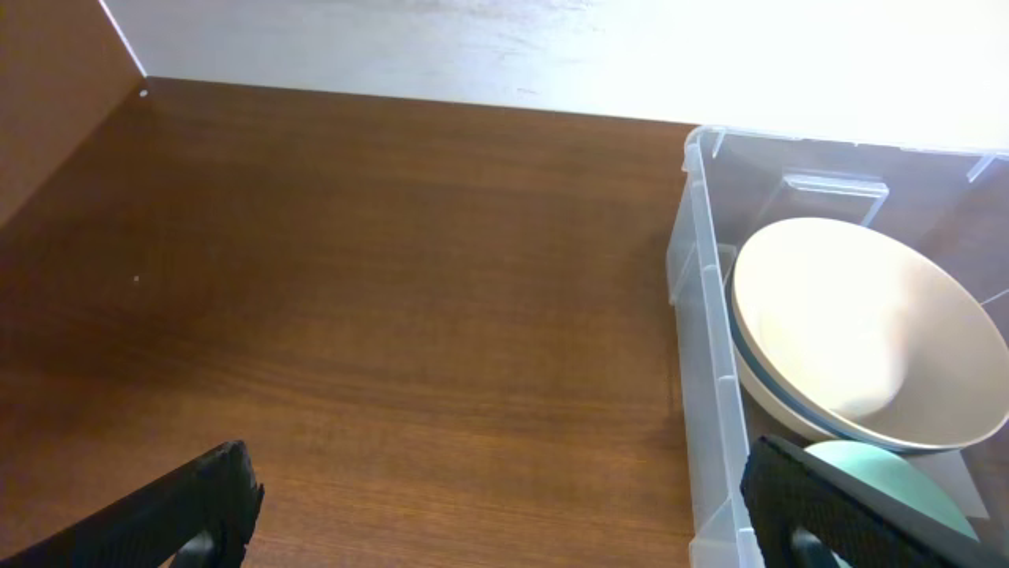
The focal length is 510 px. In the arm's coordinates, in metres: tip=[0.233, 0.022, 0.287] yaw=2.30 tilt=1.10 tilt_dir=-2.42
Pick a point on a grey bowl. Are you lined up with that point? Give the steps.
Grey bowl: at (789, 406)
Where the gripper would land, going straight down: below the picture
Gap right in the picture ≈ 0.206 m
Gap up in the picture ≈ 0.118 m
Picture right, in the arm's axes = (cos(yaw), sin(yaw)) = (cos(2.30), sin(2.30)) = (-0.666, 0.746)
Picture up, in the arm's axes = (-sin(yaw), cos(yaw)) = (-0.746, -0.666)
Move = gap right × picture right + gap up × picture up = 0.206 × (-0.666, 0.746) + 0.118 × (-0.746, -0.666) = (-0.225, 0.075) m
New position = tip + move = (0.233, 0.022) + (-0.225, 0.075) = (0.008, 0.097) m
Length of the move = √((-0.225)² + 0.075²) = 0.237 m
Lined up (within 0.02 m)? 0.237 ≥ 0.02, so no
